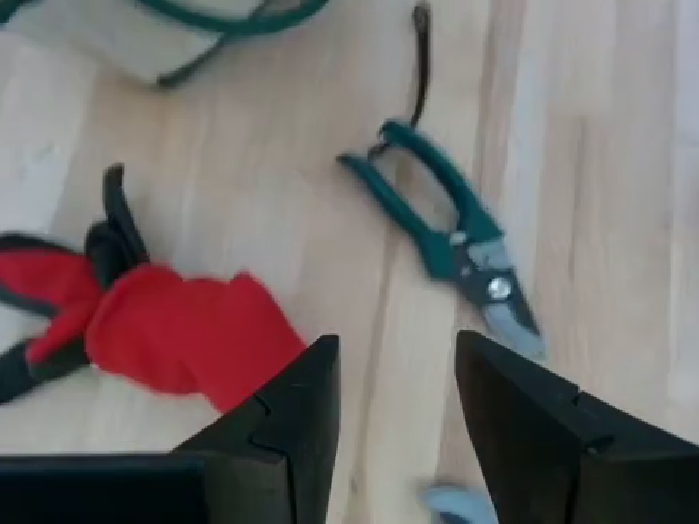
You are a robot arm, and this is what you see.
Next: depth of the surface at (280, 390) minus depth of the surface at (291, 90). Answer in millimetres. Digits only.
-215
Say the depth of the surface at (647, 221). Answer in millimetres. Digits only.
305
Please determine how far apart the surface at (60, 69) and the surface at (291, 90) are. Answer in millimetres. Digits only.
135
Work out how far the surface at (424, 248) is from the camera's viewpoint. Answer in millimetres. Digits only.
270
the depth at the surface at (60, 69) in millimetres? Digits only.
274
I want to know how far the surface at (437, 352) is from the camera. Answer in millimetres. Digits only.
270
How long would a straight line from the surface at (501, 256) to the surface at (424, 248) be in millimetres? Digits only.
45
